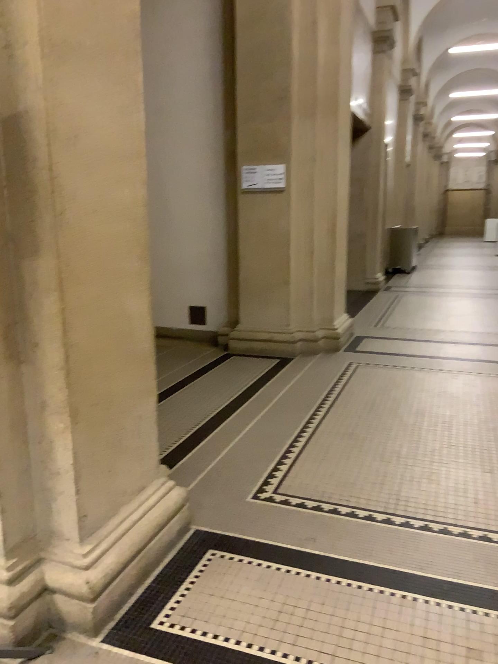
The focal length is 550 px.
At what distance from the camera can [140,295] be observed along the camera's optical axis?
2119 millimetres

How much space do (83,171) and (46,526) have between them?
1.21 metres

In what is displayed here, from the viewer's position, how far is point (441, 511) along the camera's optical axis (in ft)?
8.46

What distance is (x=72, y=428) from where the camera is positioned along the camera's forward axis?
5.97 feet

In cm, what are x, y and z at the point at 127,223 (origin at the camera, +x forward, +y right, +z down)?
(202, -45, -39)

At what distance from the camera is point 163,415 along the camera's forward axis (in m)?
3.87

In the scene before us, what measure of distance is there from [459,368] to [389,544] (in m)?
2.92

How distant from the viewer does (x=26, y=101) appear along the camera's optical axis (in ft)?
5.26

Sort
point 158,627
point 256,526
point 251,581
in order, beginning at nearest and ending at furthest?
point 158,627, point 251,581, point 256,526

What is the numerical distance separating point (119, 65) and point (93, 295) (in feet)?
2.63

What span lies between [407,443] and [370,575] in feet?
4.32

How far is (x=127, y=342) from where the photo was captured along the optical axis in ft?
6.83

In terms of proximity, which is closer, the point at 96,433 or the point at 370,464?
the point at 96,433

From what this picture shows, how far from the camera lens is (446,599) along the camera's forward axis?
200cm

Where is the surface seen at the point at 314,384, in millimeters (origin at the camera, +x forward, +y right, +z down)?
(4523, 521, 440)

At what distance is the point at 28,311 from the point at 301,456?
6.25ft

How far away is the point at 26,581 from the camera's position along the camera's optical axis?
6.00 feet

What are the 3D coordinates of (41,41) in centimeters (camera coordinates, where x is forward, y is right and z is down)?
(160, -60, -83)

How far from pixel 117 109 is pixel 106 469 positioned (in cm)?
127

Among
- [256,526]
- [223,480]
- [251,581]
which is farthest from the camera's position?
[223,480]

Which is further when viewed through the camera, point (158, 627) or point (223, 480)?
point (223, 480)

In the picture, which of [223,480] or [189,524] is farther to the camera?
[223,480]

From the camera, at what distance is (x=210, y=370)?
4.99 m
